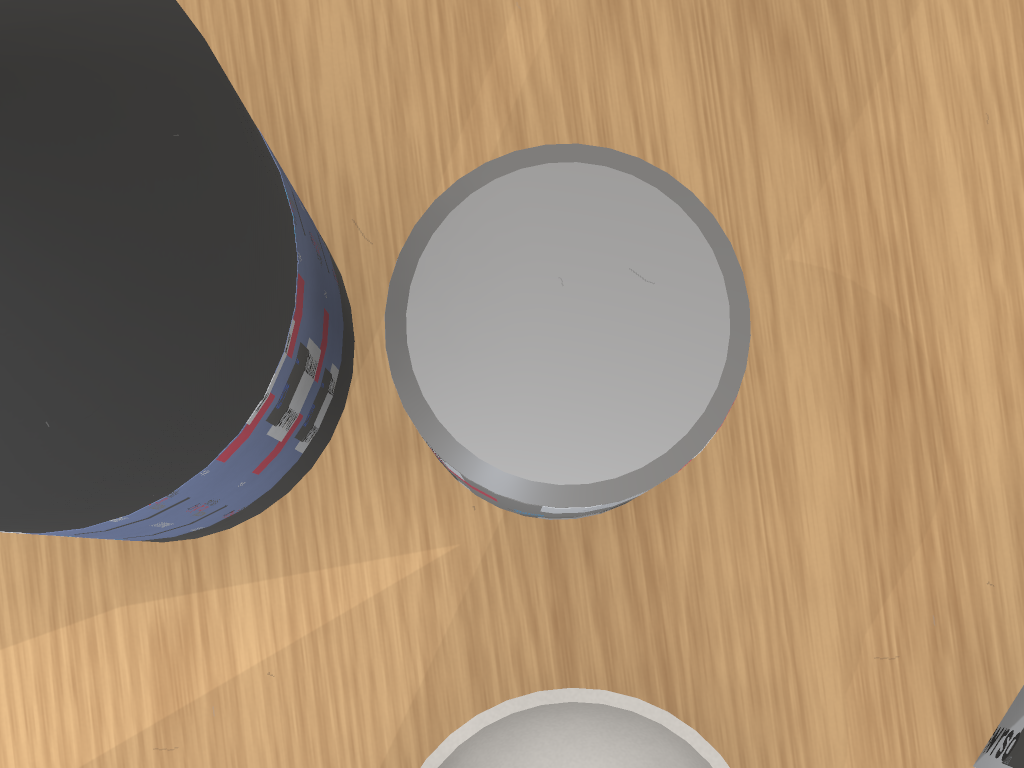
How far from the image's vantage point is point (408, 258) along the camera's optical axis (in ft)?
1.556

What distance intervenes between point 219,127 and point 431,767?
0.239 m

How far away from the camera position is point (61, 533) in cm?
44.6

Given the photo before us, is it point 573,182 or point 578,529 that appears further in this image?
point 578,529

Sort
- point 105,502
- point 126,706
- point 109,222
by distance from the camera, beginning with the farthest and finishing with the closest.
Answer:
1. point 126,706
2. point 105,502
3. point 109,222

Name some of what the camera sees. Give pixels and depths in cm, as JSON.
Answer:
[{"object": "can", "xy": [566, 329], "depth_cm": 47.1}]

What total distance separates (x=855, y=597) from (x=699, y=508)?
4.0 centimetres

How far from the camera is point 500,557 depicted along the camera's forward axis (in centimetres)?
59.0

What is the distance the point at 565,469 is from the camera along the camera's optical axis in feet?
1.541

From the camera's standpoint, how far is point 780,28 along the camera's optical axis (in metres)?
0.598

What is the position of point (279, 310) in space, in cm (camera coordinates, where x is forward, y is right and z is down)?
(41.7, -3.7, -1.2)

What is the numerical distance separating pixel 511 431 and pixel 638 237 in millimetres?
42

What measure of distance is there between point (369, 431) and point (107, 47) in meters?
0.257

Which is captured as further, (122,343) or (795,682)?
(795,682)

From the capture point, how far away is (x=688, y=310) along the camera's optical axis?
471 millimetres

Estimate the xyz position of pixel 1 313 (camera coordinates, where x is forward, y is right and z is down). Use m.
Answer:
(0.325, -0.063, -0.009)

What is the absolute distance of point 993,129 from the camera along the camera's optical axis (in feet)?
1.958

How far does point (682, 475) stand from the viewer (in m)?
0.591
